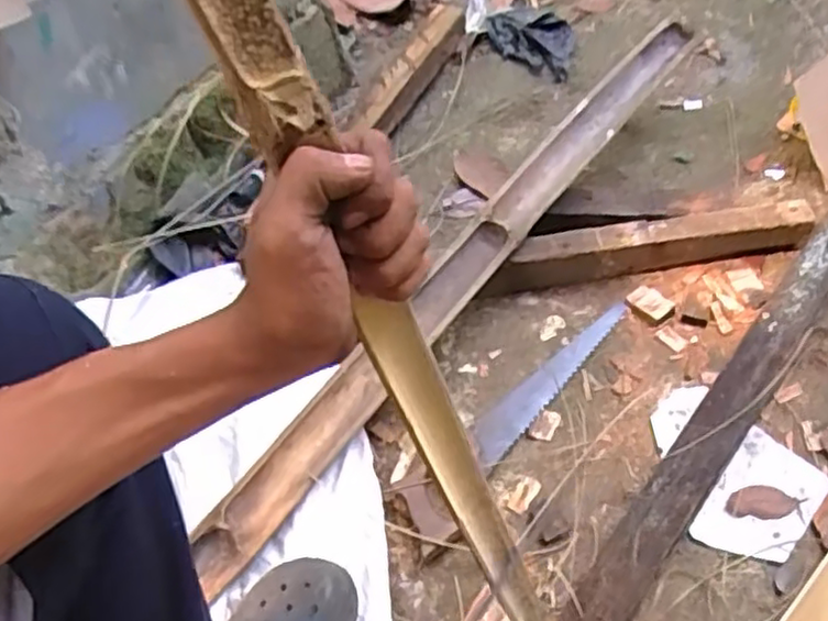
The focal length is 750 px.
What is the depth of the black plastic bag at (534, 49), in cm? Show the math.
Endpoints: (484, 18), (574, 54)
Real span ≈ 17.3 cm
Apparent span = sqrt((574 - 484)^2 + (54 - 18)^2) = 97 px
Distance = focal length * real span / apparent span = 750 * 17.3 / 97 = 133.8 cm
